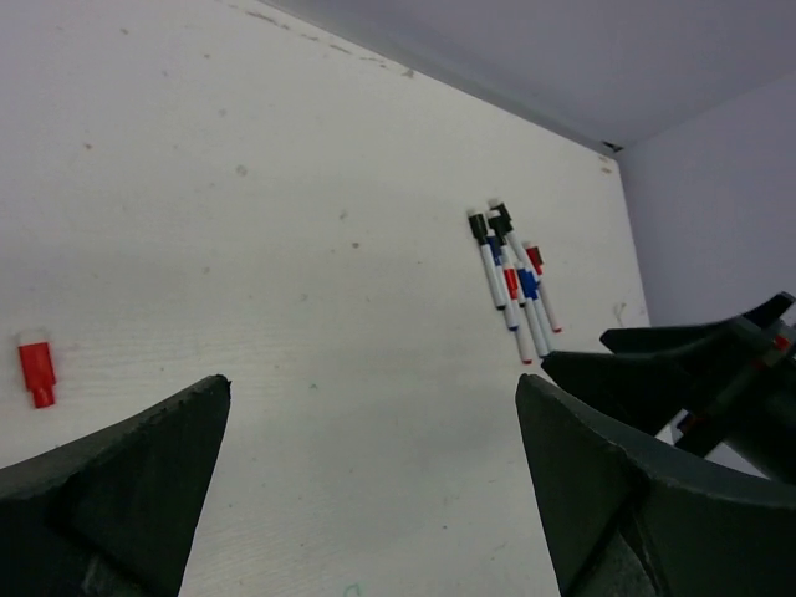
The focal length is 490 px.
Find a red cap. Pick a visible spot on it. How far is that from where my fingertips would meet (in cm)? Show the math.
Where the fingertips would meet: at (378, 382), depth ~ 14.8 cm
Red cap: at (34, 355), depth ~ 25.6 cm
Ahead = object depth - fingertip depth = 25.6 - 14.8 = 10.8 cm
Right of the fingertips ~ -19.0 cm
Down from the fingertips ~ 0.4 cm
Straight-line distance = sqrt(ahead**2 + right**2 + down**2) = sqrt(10.8**2 + (-19.0)**2 + 0.4**2) = 21.9 cm
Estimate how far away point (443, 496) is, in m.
0.417
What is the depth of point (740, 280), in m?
0.690
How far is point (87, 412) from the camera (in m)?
0.269
